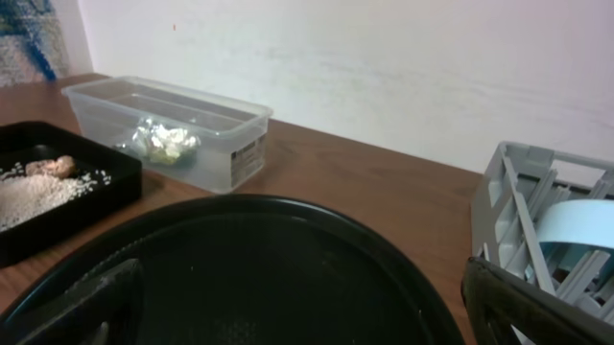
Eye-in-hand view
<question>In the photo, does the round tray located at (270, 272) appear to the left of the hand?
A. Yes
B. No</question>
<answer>A</answer>
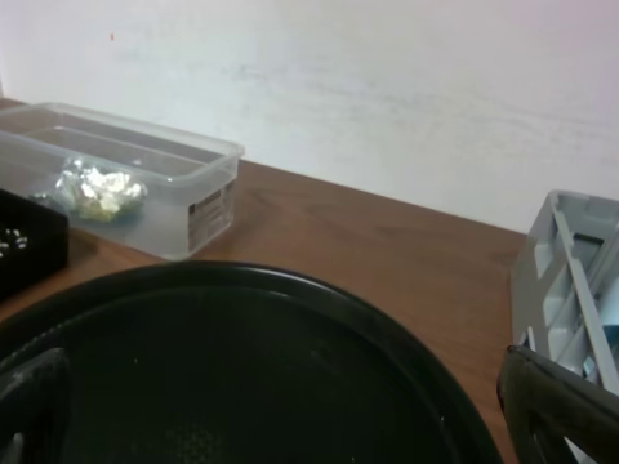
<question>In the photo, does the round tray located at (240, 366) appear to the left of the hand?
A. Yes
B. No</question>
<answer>A</answer>
